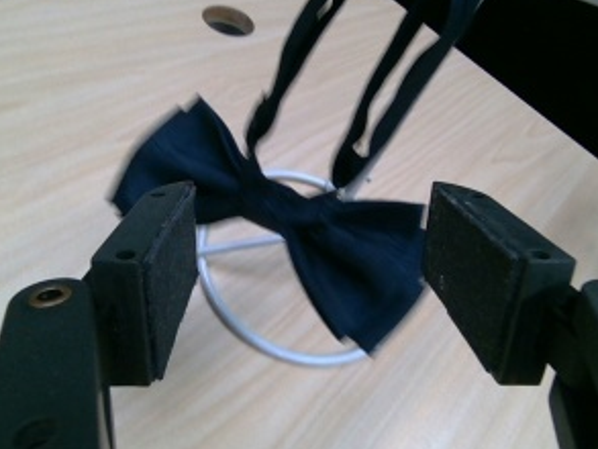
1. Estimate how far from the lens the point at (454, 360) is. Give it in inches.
10.9 in
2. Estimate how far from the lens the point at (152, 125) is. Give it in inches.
12.1 in
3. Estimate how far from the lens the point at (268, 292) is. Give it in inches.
10.2 in
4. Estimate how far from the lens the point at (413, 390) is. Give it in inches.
10.1 in
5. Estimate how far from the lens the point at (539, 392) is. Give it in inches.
11.2 in
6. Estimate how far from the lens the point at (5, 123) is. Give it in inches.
10.6 in
